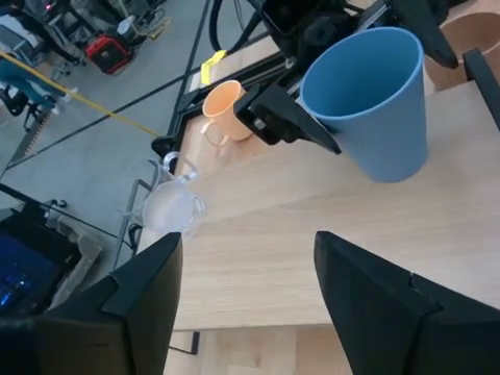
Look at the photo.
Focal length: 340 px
Q: Please estimate the real-world length of the blue cup, taking its longest visible dimension. I need it in cm.
A: Around 10.8 cm, longest side.
Q: Tell me how far into the scene the mug located at (222, 98) sits, measured from the camera. I need it in cm.
A: About 64.4 cm from the camera.
